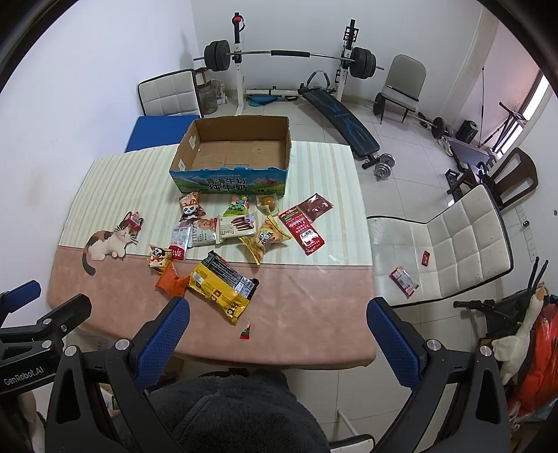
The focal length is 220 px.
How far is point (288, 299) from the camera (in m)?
0.50
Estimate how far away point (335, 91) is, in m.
1.84
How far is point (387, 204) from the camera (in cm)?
149.6
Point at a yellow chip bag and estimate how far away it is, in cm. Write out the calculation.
Position in the image: (268, 233)
Edge pixels: (250, 251), (278, 226)
Apparent size = √((278 − 250)² + (251 − 226)²) = 38 px
Physical size ≈ 9.7 cm
Depth = focal length × physical size ÷ apparent size = 220 × 9.7 ÷ 38 = 56.2 cm
